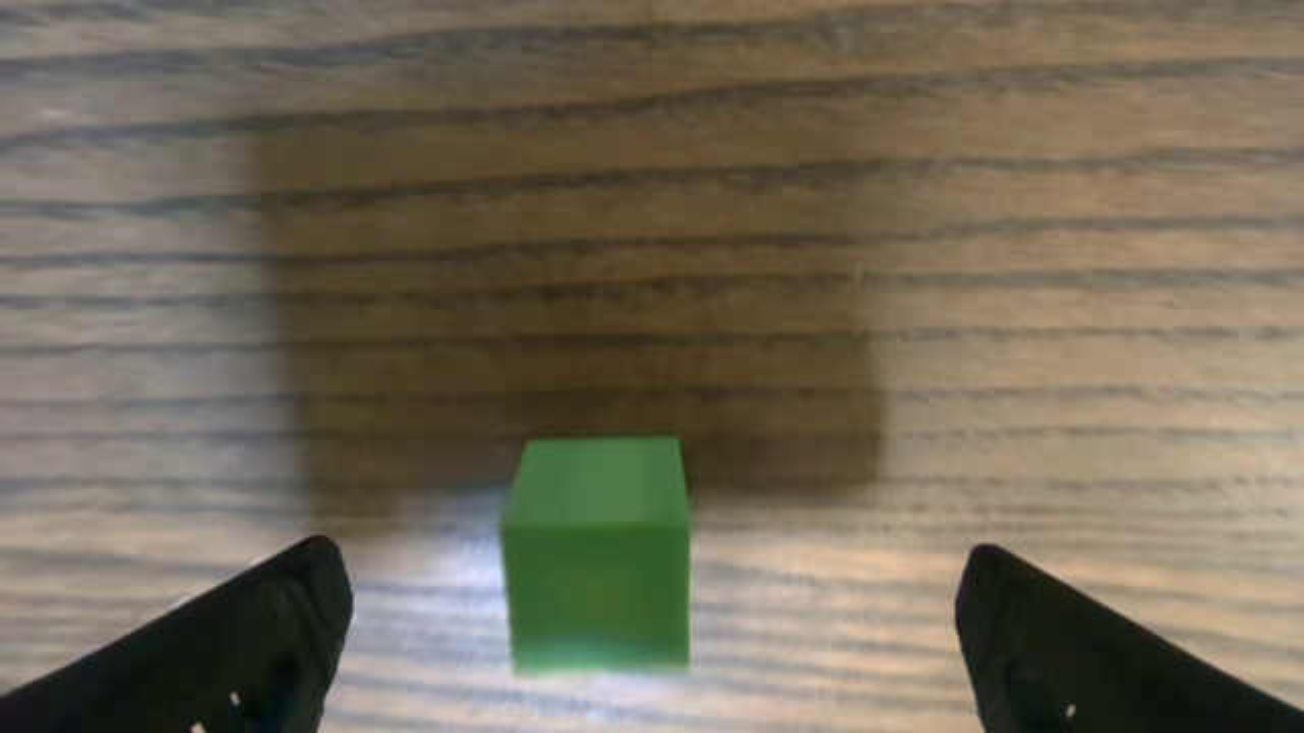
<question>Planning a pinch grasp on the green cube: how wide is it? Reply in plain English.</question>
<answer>Side to side, the width of the green cube is about 3 centimeters.</answer>
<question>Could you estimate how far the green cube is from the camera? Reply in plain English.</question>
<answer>From the lens, the green cube is about 9 centimeters away.</answer>
